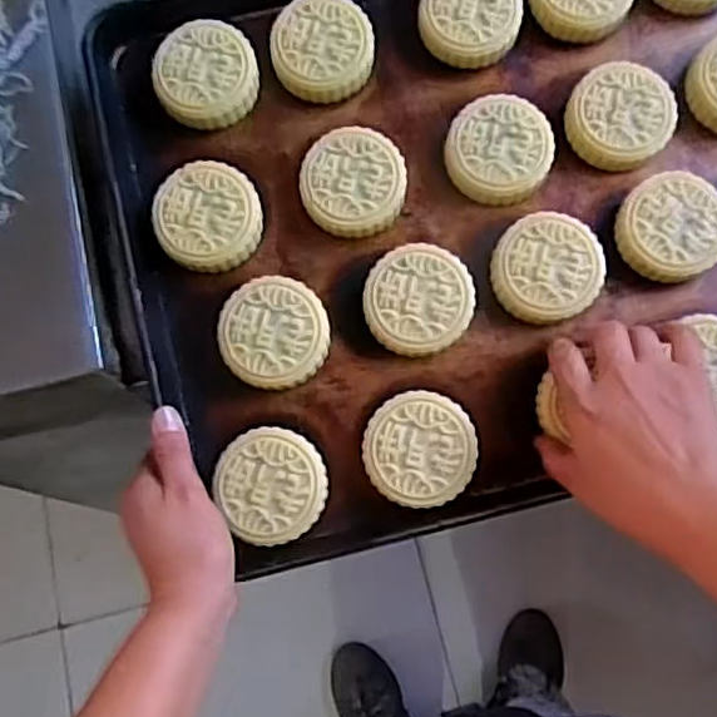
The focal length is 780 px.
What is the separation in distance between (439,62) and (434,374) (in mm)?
230

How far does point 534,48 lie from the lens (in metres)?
0.56

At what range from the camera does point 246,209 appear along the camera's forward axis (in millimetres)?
518

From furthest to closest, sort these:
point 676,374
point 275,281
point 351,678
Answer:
point 351,678 → point 275,281 → point 676,374

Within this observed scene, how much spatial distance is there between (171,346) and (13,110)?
0.629 ft

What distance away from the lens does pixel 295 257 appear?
1.761ft

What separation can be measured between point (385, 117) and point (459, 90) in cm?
5.7

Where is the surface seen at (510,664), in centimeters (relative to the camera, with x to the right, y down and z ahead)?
(24.1, 48.5, 123.8)

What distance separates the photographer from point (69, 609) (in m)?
1.35

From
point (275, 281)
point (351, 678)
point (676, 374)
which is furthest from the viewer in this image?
point (351, 678)

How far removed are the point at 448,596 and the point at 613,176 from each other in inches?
35.69

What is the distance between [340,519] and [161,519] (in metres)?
0.12

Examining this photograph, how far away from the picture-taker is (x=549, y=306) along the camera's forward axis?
1.663 feet

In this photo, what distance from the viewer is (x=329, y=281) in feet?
1.75

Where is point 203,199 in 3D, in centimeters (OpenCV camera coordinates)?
(-10.3, -10.6, 52.1)

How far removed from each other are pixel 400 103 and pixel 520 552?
0.90 m

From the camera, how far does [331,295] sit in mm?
530

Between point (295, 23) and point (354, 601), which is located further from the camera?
point (354, 601)

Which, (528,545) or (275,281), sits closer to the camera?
(275,281)

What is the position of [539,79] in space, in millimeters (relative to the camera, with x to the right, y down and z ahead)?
(130, -200, 555)

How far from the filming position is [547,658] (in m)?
1.23

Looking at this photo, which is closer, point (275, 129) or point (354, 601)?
point (275, 129)

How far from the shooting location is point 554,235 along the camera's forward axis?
51.2 centimetres
